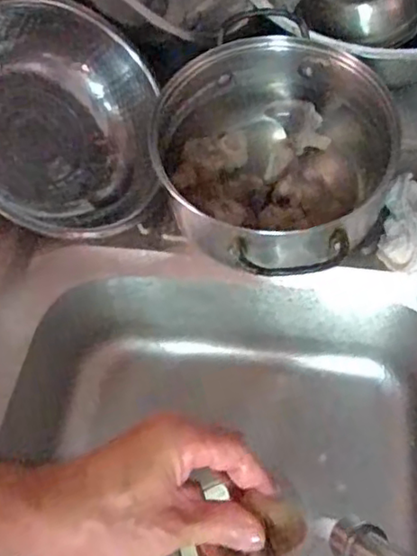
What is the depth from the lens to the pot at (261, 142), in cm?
59.8
